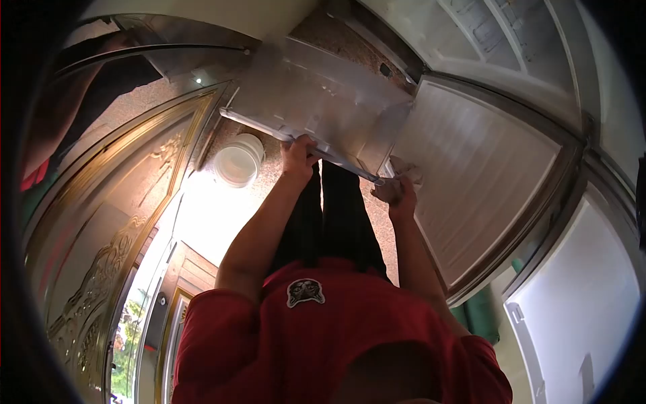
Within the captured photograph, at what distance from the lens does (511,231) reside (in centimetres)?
30.0

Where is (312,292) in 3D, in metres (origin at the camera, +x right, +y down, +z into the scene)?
(-0.023, 0.087, 0.192)

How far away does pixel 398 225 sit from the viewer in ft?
1.605

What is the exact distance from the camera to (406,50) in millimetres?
738

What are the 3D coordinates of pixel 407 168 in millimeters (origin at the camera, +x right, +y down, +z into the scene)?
(194, -96, 537)

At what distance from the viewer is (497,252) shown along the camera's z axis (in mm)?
325

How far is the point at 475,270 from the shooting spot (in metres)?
0.367

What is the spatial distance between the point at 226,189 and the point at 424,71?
1.252m

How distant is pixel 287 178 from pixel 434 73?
0.771 metres

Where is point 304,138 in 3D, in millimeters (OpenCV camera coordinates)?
(-64, -131, 395)

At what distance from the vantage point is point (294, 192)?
14.61 inches

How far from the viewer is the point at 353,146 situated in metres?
0.660

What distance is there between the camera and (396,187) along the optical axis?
504 mm

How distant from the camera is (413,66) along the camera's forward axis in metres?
0.729

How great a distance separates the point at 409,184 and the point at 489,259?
0.881 feet

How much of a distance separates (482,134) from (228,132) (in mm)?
1054
